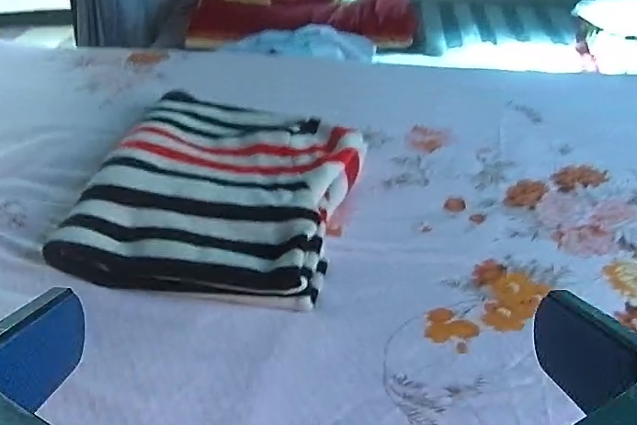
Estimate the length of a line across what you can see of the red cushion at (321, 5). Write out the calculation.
Actual span ≈ 59.2 cm
Endpoints: (197, 5), (412, 5)
Apparent span = 412 - 197 = 215 px
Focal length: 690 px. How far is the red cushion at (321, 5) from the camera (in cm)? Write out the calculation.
Depth = focal length · actual span / apparent span = 690 · 59.2 / 215 = 190.0 cm
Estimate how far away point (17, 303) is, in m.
0.494
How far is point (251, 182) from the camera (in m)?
0.578
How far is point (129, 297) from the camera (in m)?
0.507
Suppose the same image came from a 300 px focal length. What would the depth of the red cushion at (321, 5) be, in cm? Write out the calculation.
Depth = focal length · actual span / apparent span = 300 · 59.2 / 215 = 82.6 cm
